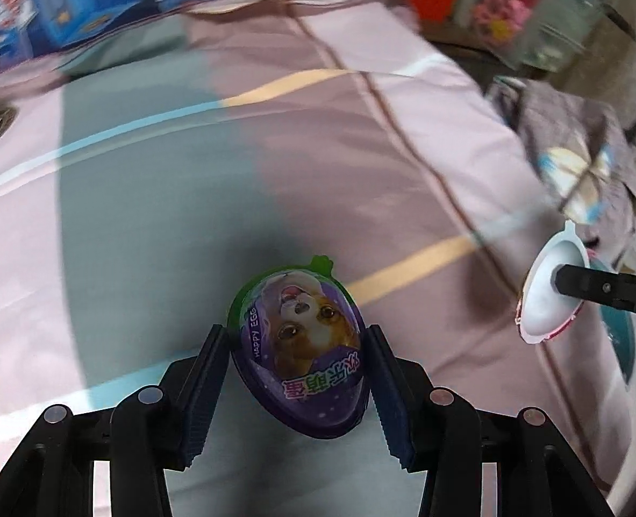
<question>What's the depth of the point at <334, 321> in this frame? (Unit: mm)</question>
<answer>Its depth is about 109 millimeters.</answer>
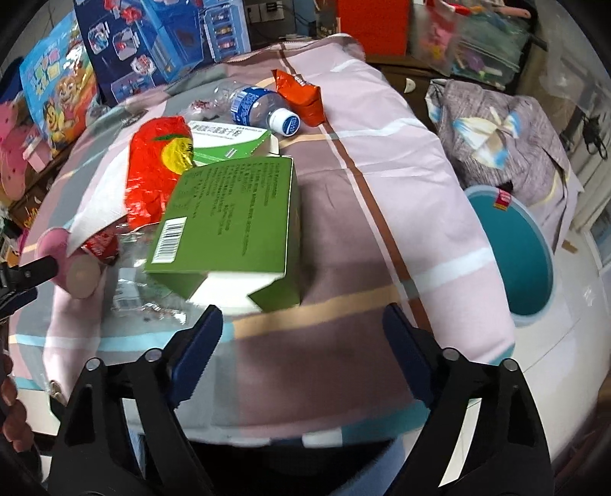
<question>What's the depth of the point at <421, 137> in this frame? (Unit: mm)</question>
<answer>Its depth is about 244 millimeters.</answer>
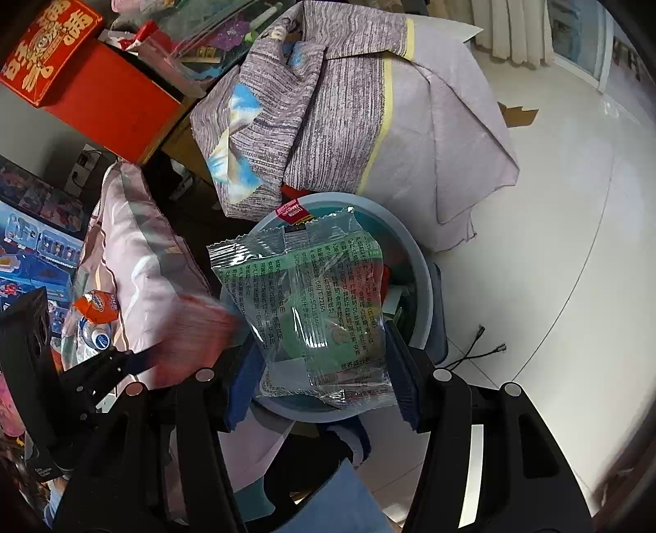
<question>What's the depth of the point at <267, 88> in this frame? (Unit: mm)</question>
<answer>Its depth is about 241 millimeters.</answer>
